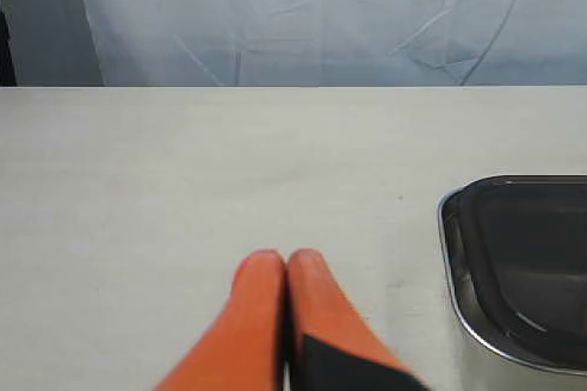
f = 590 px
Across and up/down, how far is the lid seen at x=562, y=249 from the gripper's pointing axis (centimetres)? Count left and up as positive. (-15.0, -9.4)
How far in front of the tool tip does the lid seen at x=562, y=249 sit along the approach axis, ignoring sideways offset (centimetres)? 17.6
